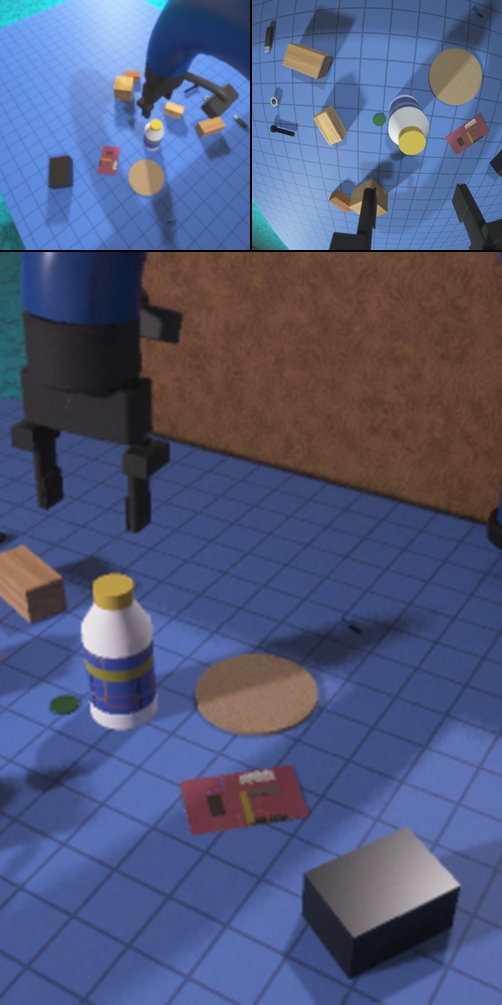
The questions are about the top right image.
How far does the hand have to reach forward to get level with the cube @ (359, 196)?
153 mm

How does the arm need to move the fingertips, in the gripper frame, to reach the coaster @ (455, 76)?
91 mm to the right, 82 mm up and 175 mm forward

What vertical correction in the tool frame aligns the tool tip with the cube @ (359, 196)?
160 mm down

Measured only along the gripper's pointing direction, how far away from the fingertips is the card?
182 mm

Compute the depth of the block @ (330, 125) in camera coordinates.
260 mm

